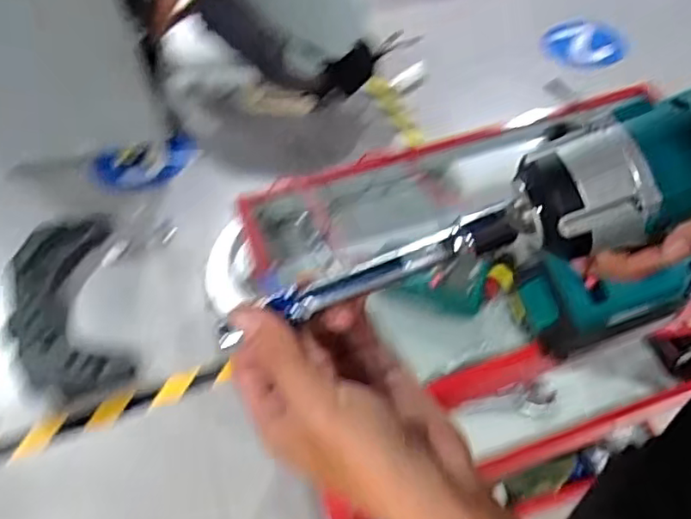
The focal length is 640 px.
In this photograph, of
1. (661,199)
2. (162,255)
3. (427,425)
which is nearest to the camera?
(661,199)

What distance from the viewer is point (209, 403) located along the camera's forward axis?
53.08 inches

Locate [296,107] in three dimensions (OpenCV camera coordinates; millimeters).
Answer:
(-140, -443, 1835)

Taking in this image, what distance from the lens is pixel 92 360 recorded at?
1.400 metres

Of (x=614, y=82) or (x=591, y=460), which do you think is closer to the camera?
(x=591, y=460)

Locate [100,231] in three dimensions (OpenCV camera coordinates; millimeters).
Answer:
(-623, -75, 1669)

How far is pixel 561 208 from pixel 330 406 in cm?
12.7

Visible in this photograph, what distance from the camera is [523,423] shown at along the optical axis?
93.3 cm

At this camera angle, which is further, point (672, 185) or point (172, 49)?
point (172, 49)

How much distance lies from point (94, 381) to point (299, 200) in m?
0.824

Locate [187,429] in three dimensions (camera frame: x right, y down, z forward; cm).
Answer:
(-31.2, 33.6, 132.0)

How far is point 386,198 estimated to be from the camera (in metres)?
0.834

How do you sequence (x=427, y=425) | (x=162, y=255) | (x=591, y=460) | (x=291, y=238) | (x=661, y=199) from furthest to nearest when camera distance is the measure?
1. (x=162, y=255)
2. (x=591, y=460)
3. (x=291, y=238)
4. (x=427, y=425)
5. (x=661, y=199)

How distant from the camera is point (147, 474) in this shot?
1.272 m

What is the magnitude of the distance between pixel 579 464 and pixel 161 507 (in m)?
0.761

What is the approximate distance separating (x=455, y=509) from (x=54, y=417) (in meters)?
1.355

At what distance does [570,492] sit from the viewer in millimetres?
1077

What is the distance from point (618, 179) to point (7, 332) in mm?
1412

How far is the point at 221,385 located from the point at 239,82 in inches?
49.14

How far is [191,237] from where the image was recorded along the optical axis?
70.84 inches

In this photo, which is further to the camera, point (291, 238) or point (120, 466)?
point (120, 466)

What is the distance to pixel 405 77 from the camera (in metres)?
1.833

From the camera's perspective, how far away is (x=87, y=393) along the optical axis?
142.6 centimetres
